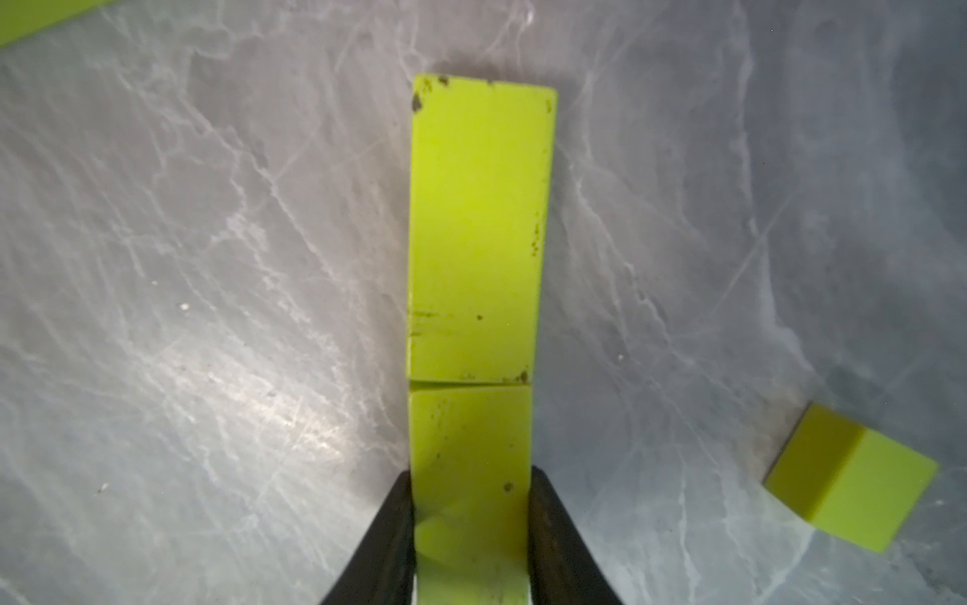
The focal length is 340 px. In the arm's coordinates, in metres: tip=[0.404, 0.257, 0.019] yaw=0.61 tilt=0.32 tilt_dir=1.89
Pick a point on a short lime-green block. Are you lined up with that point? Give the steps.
Short lime-green block: pixel (851, 480)
Going straight down, the gripper lands at: (475, 489)
Error right in the picture: about 0.106 m
Error up in the picture: about 0.003 m
Picture right, in the arm's axes = (cos(yaw), sin(yaw)) = (cos(0.61), sin(0.61)) = (0.820, 0.573)
Picture up, in the arm's axes = (-sin(yaw), cos(yaw)) = (-0.573, 0.820)
Move = error right * picture right + error up * picture up = 0.106 * (0.820, 0.573) + 0.003 * (-0.573, 0.820) = (0.085, 0.063) m
Target = tip + move = (0.404, 0.257) + (0.085, 0.063) = (0.489, 0.320) m
Distance to move = sqrt(0.085^2 + 0.063^2) = 0.106 m
Lined up (within 0.02 m)? 0.106 >= 0.02, so no
